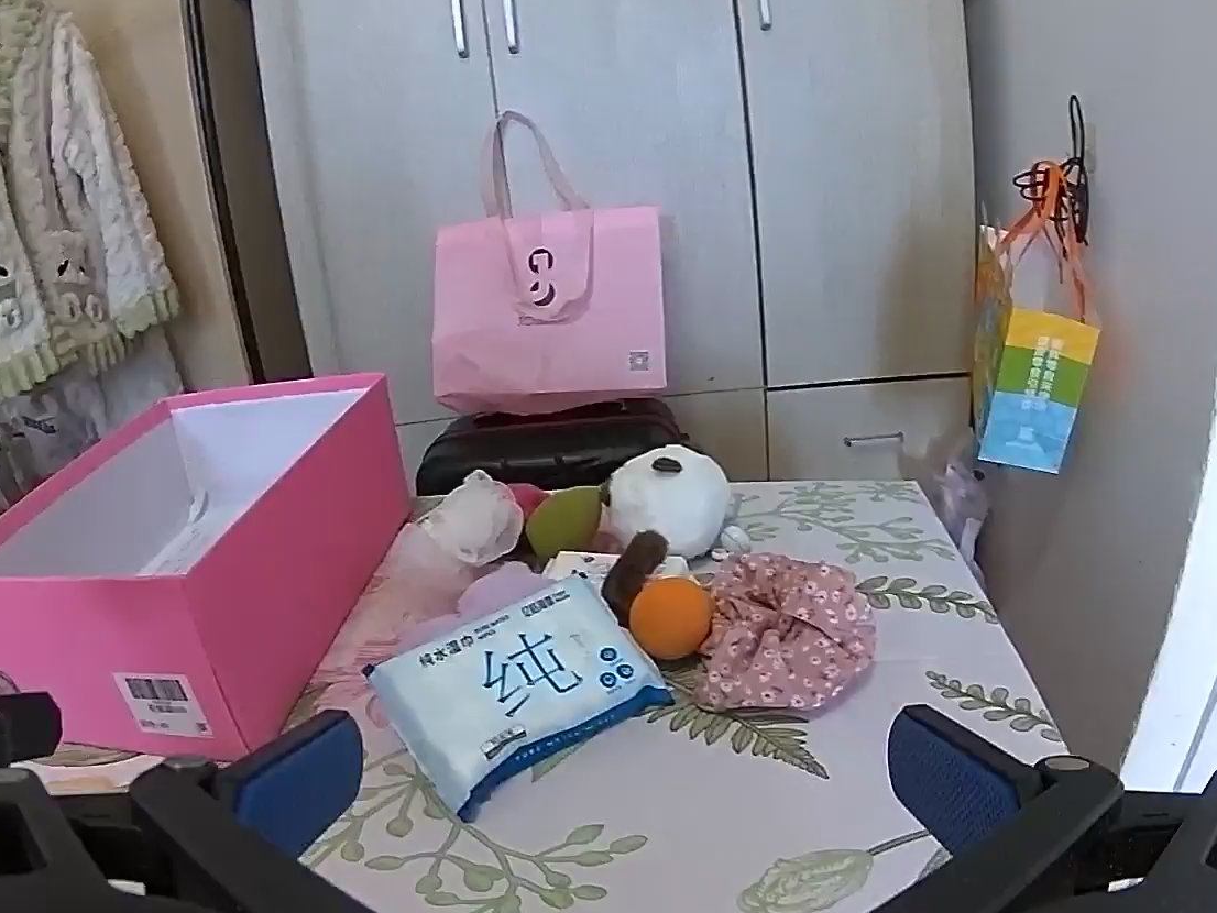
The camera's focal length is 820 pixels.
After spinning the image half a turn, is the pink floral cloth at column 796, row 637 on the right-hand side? No
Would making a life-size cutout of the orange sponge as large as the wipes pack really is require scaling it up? Yes
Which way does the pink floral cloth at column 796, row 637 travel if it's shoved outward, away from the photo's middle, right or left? Right
